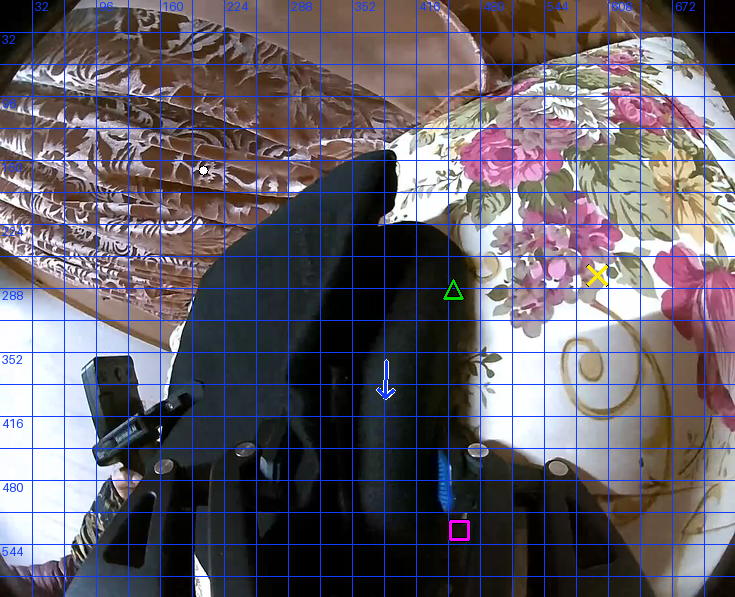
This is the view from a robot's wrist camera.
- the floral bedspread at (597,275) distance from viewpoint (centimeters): 7.3
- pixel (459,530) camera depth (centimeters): 7.5
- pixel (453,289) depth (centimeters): 10.9
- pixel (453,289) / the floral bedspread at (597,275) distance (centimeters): 5.9
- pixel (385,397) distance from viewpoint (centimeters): 9.1
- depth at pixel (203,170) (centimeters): 30.1
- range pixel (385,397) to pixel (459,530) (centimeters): 5.8
